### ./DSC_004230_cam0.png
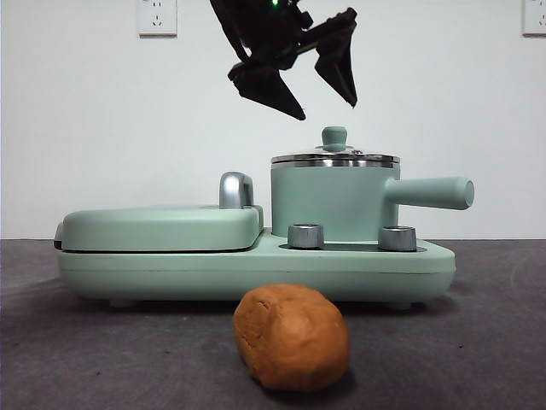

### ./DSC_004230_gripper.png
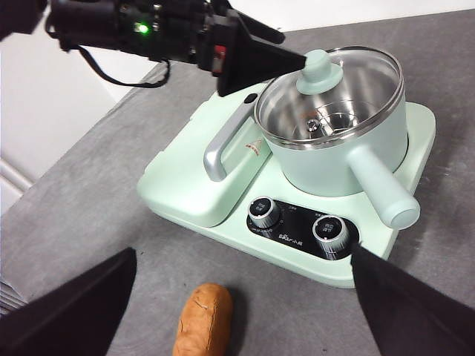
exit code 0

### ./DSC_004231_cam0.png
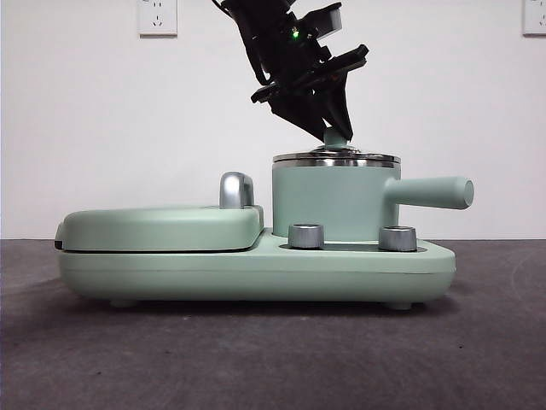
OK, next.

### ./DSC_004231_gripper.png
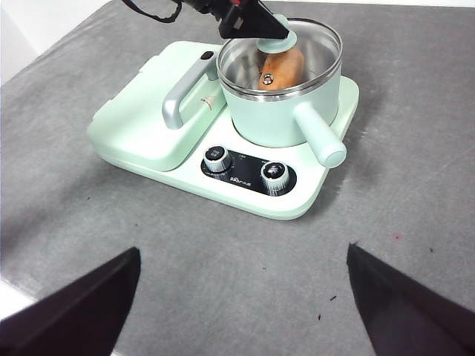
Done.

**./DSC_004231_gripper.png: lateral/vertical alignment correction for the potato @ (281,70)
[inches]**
right: 1.8, up: 1.8

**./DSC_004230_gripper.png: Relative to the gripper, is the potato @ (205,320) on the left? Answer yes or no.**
Yes.

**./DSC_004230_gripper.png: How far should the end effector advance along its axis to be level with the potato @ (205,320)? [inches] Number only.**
6.7

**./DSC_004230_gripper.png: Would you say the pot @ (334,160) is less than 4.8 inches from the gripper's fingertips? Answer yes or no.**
No.

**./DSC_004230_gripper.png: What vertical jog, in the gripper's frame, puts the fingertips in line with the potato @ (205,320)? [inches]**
down: 7.7

